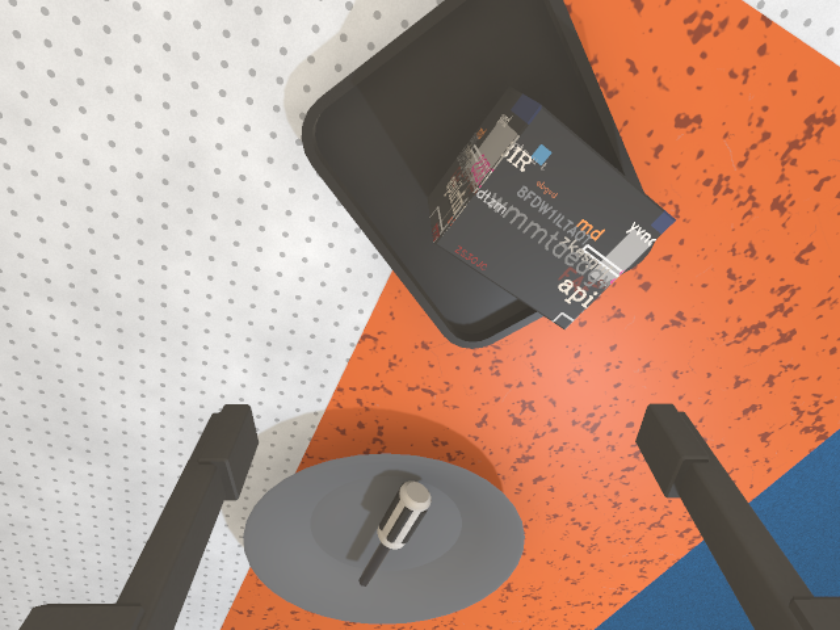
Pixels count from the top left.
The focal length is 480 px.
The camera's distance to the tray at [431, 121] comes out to two hundred nine millimetres.
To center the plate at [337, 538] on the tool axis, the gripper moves sixty-seven millimetres left and two hundred forty-one millimetres down.
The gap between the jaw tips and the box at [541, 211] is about ninety millimetres.
